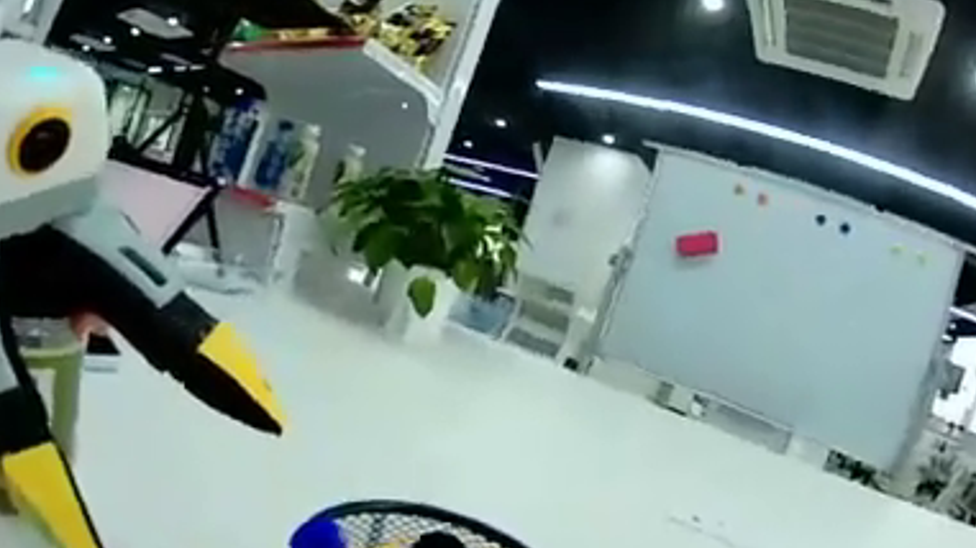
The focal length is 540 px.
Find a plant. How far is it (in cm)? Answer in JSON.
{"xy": [406, 218], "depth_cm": 93.5}
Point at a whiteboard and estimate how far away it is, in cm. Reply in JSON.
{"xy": [810, 323], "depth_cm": 110.3}
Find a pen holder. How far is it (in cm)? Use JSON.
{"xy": [52, 349], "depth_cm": 19.7}
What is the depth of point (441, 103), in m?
1.27
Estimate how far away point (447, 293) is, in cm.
96.6
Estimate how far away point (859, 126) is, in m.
3.07
